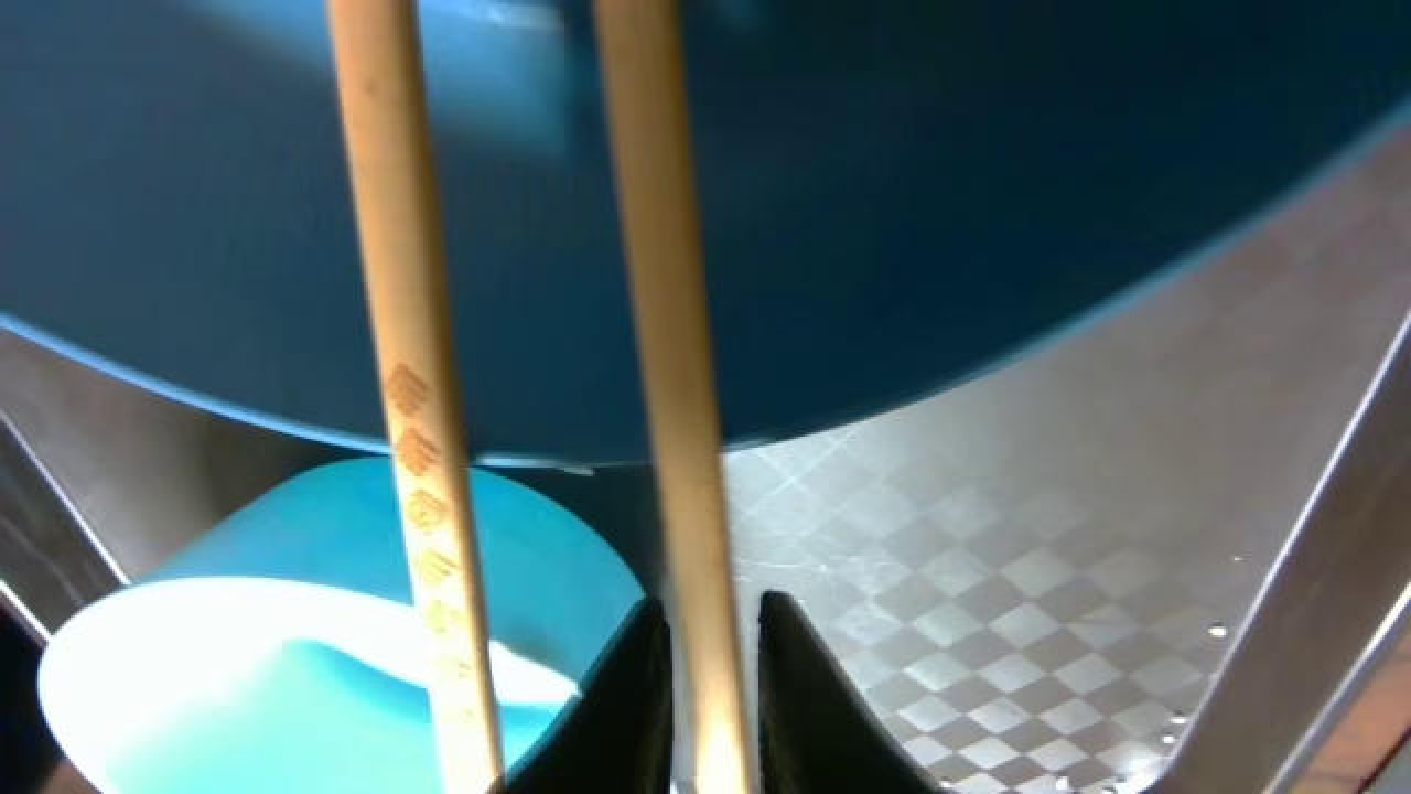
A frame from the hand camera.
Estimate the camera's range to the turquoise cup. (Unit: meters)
0.176m
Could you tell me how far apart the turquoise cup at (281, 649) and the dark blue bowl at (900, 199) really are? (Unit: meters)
0.178m
